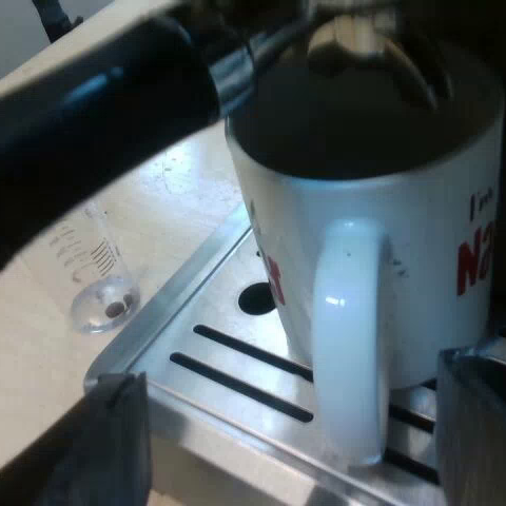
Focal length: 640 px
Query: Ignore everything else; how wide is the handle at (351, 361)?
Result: 18 mm or so.
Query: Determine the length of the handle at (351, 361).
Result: Around 65 mm long.
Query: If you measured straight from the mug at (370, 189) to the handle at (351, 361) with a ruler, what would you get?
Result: Estimated: 43 mm.
